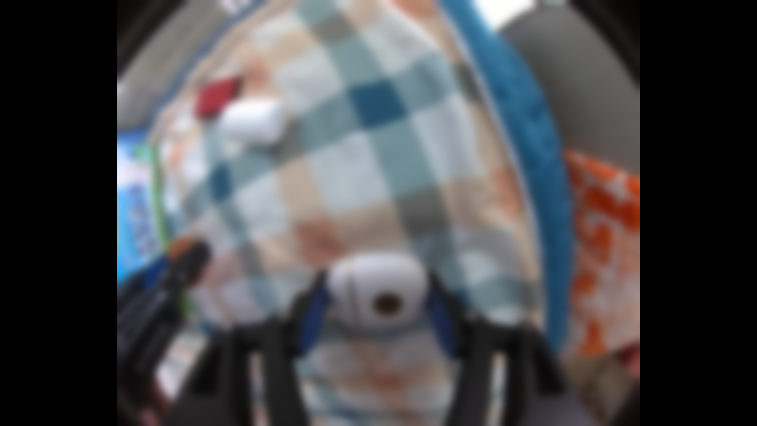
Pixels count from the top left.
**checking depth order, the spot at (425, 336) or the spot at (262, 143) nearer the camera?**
The spot at (262, 143).

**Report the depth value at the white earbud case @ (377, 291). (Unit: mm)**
~96 mm.

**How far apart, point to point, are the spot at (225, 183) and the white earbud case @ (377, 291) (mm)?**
~151 mm.

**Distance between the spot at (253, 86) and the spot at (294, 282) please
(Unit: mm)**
~165 mm.

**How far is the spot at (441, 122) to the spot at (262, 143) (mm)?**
~112 mm.

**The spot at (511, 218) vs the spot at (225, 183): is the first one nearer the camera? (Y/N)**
Y.

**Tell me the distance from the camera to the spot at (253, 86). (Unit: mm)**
~115 mm.

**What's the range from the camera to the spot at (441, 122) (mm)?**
~100 mm.

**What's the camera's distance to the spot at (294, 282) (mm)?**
~141 mm.

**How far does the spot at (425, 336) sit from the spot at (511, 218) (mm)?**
~107 mm.

